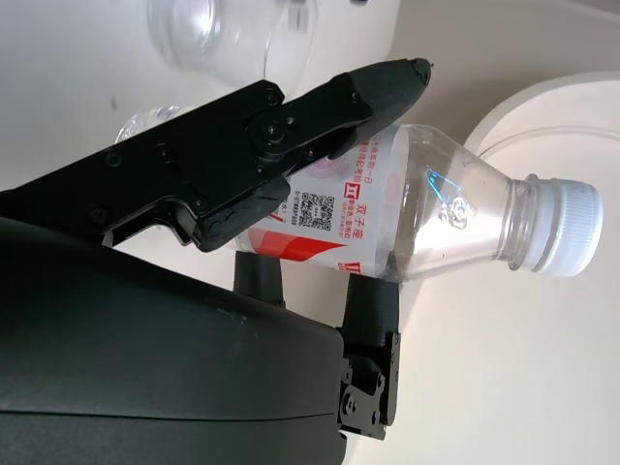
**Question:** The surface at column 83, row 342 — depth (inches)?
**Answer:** 2.0 inches

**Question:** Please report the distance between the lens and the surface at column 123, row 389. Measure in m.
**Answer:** 0.054 meters

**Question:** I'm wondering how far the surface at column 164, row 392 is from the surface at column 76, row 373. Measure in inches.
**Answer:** 0.5 inches

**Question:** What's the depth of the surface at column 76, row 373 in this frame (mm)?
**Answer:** 50 millimeters

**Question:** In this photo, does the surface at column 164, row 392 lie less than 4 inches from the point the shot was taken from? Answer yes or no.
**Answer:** Yes

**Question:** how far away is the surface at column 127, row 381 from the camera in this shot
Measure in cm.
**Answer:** 5.5 centimeters

